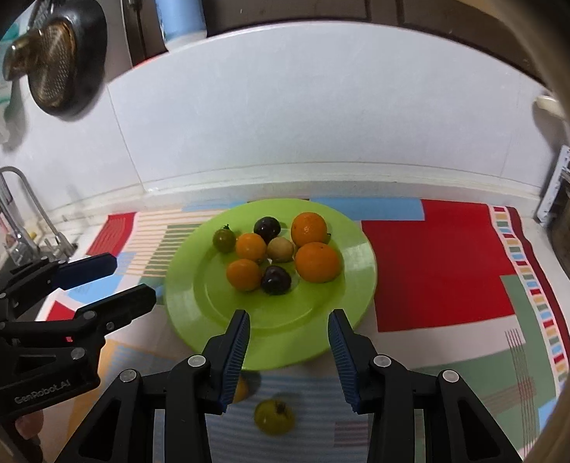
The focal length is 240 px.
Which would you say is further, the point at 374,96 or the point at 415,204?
the point at 415,204

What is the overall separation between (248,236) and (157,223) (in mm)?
184

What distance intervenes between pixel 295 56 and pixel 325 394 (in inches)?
12.83

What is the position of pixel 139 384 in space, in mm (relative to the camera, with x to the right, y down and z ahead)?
(-50, 51, 58)

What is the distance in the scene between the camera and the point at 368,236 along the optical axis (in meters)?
0.270

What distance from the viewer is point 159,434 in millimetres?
123

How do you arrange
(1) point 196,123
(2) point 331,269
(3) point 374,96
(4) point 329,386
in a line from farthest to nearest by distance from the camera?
(1) point 196,123 → (3) point 374,96 → (2) point 331,269 → (4) point 329,386

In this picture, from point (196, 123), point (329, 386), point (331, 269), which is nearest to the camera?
point (329, 386)

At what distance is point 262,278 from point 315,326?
0.215 ft

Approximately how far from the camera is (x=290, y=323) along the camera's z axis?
194mm

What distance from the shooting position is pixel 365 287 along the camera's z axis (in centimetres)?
19.8

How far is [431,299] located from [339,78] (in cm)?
25.5

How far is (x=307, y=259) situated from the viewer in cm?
21.3

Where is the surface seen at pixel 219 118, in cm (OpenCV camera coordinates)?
(-8.3, -14.5, 27.1)

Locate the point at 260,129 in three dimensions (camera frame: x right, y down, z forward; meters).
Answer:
(-0.031, -0.128, 0.279)

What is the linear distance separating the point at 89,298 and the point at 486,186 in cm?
60.6

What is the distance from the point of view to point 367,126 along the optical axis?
0.853ft

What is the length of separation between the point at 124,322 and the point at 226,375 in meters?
0.074

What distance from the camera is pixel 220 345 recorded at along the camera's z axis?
0.086 meters

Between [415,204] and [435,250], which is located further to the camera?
[415,204]

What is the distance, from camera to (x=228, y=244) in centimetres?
26.0

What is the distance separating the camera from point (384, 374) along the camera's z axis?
64 millimetres

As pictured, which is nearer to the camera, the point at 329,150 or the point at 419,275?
the point at 419,275
